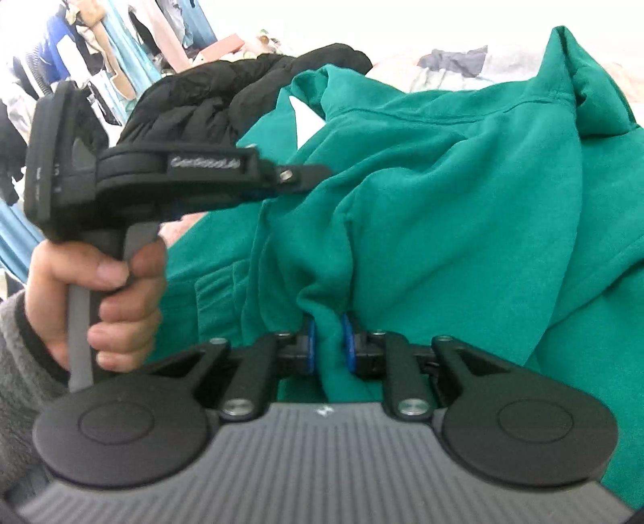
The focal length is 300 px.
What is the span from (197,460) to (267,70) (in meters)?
0.914

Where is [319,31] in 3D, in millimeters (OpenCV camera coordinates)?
(-49, -1390, 1479)

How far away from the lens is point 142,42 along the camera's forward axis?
1.017 m

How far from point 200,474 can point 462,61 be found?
0.659 m

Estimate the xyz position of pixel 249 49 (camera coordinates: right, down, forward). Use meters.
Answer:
(-0.536, -1.396, 1.633)

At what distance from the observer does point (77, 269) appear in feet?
0.362

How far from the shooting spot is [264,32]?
1.573m

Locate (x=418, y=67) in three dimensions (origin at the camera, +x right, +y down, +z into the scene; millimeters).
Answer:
(190, -390, 513)

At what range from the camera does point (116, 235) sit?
132 mm

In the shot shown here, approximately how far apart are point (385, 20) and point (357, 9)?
17.8 centimetres

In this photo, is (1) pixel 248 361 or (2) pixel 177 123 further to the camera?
(2) pixel 177 123

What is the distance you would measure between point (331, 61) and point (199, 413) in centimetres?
73.9

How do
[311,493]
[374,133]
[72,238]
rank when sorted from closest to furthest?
1. [311,493]
2. [72,238]
3. [374,133]

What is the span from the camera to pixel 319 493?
0.035 meters

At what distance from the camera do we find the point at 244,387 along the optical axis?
6.6cm

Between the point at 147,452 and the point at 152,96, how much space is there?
763mm

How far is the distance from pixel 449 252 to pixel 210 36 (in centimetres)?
234.6

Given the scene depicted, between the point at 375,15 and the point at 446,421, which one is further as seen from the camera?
the point at 375,15

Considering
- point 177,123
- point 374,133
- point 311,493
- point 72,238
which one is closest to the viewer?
point 311,493

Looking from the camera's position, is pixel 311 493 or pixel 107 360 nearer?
pixel 311 493

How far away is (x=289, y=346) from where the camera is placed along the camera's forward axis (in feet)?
0.332

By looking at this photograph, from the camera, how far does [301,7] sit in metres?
1.361

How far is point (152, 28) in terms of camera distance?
97.9cm
